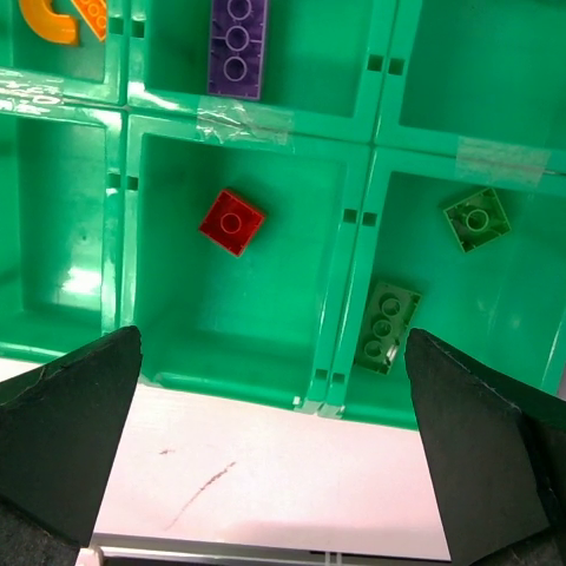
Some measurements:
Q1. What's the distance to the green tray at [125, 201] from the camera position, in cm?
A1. 23.8 cm

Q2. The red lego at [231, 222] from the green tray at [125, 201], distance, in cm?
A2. 7.5 cm

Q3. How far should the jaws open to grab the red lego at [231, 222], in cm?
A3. 3.2 cm

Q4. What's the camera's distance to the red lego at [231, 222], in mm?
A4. 296 mm

